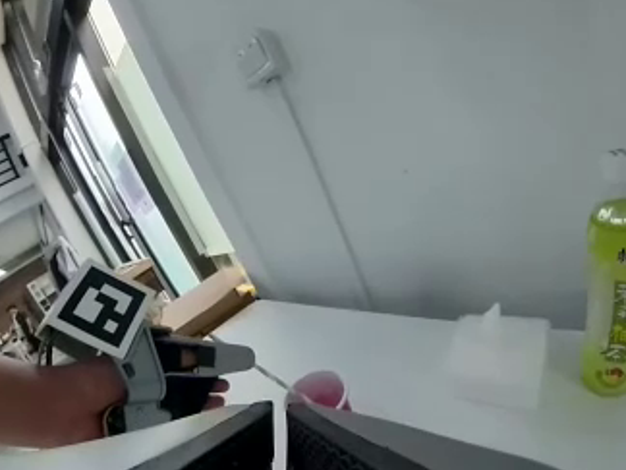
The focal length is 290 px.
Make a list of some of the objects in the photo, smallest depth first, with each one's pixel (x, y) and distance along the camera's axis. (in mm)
- white tissue pack: [497, 358]; 241 mm
- pink cup: [327, 387]; 308 mm
- white power plug: [261, 62]; 469 mm
- cardboard box: [225, 294]; 791 mm
- cardboard box: [143, 271]; 1498 mm

